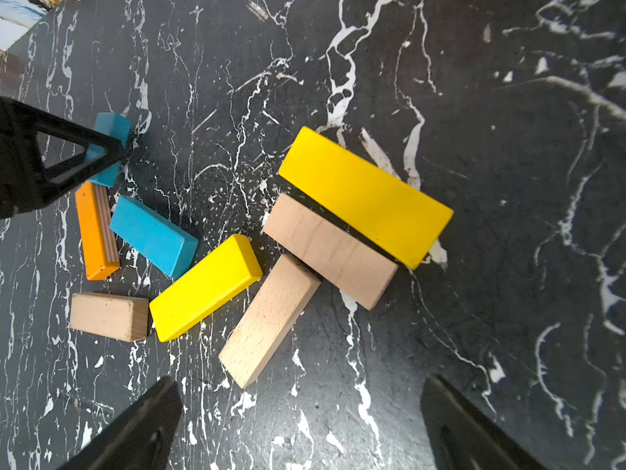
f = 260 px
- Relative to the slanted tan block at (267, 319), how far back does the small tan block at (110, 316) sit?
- 0.059 m
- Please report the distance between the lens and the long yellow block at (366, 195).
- 0.135 m
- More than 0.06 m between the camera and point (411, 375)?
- yes
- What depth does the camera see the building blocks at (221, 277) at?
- 0.167 m
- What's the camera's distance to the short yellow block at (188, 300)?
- 0.176 m
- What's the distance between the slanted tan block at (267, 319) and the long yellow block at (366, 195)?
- 0.085 m
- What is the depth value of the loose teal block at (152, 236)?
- 0.199 m
